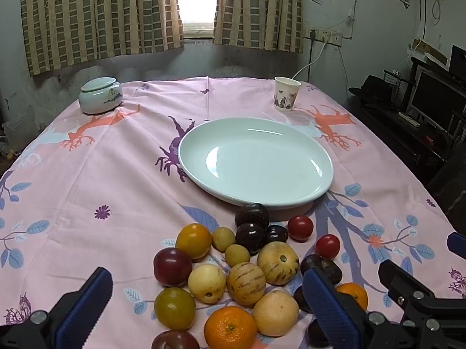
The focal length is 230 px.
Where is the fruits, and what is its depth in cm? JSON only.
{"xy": [237, 280], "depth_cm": 20.3}
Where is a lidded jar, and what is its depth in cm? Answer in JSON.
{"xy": [100, 95], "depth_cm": 55.5}
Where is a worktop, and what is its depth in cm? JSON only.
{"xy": [72, 196], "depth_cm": 33.5}
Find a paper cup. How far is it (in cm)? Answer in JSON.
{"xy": [287, 94], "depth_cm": 53.6}
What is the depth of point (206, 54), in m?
1.083
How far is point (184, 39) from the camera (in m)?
1.019
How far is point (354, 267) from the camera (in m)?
0.241
